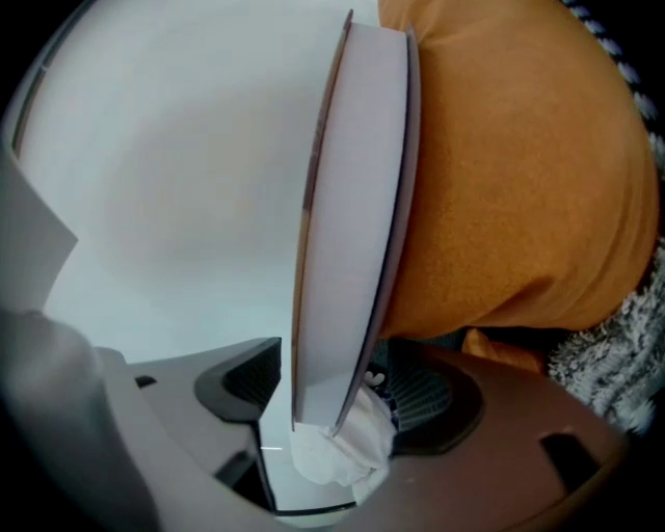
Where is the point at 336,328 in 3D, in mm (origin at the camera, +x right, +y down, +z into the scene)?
(2, 28, 64)

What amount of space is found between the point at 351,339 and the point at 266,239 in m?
0.147

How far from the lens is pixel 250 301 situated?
0.189 m

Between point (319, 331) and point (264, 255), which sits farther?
point (264, 255)

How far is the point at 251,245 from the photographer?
168mm

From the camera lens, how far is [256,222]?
0.527 feet

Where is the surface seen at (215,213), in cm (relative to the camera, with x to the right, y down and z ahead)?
(-13.1, -5.5, 14.7)

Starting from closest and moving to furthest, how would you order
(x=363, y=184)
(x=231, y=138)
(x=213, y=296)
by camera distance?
(x=363, y=184) < (x=231, y=138) < (x=213, y=296)

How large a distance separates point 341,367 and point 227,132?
0.759 feet

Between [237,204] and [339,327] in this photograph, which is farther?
[237,204]

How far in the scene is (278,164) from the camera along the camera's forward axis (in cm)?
14.5

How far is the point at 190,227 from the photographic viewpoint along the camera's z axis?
144 millimetres

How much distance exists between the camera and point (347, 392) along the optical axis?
0.230 feet

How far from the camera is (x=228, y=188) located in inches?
5.58

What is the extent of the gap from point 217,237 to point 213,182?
62 mm

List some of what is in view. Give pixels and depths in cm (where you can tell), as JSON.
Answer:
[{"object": "book", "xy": [353, 208], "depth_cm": 5.6}, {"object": "orange cushion", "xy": [509, 177]}]

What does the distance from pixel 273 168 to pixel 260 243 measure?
8.4 centimetres

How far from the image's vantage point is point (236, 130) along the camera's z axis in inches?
4.81
